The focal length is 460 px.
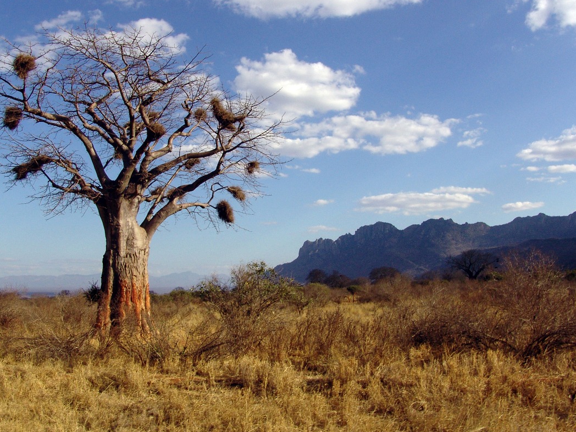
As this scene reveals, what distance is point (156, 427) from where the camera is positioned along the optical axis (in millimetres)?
4673

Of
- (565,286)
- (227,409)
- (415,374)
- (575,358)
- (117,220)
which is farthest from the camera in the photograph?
(565,286)

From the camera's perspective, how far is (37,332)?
7738mm

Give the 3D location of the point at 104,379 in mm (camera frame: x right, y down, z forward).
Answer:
(-2508, 2225, 6204)

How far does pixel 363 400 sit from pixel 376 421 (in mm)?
684

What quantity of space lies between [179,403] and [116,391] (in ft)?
3.98

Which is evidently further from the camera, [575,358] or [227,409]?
[575,358]

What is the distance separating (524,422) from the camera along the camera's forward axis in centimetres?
471

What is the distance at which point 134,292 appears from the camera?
9203 millimetres

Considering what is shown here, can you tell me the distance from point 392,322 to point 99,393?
5.16 meters

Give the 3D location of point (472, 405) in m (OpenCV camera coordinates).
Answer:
(2.02, 2.08, 5.20)

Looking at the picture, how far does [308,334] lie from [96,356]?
11.8 ft

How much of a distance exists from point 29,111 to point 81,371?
18.5 feet

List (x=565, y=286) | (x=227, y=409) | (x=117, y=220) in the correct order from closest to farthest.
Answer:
(x=227, y=409) → (x=117, y=220) → (x=565, y=286)

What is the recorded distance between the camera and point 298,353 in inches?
317

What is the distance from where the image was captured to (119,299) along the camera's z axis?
353 inches

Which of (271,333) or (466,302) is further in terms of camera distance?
(466,302)

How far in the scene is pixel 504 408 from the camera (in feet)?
16.8

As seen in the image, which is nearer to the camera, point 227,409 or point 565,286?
point 227,409

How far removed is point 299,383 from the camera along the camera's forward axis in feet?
20.1

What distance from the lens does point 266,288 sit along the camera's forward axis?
991cm

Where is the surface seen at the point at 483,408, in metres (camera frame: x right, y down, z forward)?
(2.07, 2.04, 5.01)

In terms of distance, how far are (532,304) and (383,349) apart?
9.07ft
